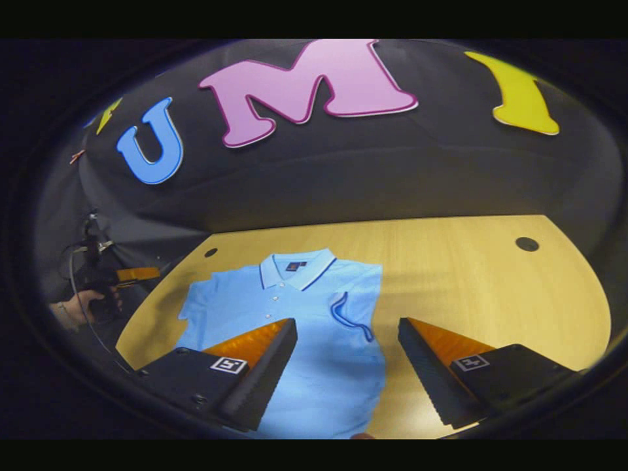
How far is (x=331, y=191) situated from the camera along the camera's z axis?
1.476 ft

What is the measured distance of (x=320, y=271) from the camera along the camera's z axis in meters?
0.389

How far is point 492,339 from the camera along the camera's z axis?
146 mm

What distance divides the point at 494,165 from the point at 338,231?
446 mm

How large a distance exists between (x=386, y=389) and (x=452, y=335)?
164 mm

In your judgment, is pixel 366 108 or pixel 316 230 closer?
pixel 366 108

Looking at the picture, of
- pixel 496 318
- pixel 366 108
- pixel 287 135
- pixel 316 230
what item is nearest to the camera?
pixel 496 318

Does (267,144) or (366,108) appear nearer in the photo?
(366,108)

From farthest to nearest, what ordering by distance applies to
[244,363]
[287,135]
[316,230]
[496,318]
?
[316,230] → [287,135] → [496,318] → [244,363]

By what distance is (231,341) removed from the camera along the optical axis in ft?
0.321

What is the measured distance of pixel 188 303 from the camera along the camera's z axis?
1.327 ft

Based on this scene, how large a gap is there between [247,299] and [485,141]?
606 millimetres

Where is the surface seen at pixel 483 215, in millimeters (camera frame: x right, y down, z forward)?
(448, -76, 378)

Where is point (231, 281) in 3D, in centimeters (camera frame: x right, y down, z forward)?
(-20.4, 12.0, 43.8)

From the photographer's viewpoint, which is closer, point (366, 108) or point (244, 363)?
point (244, 363)

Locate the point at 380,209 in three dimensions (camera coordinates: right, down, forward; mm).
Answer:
(161, -76, 466)

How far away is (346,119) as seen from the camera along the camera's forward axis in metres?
0.280

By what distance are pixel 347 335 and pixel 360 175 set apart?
34.4 cm

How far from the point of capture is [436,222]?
43.4 cm

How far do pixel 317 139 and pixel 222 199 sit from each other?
1.121ft

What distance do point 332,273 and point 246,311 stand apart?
193mm

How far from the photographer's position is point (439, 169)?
322 millimetres

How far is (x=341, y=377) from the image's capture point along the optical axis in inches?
7.58
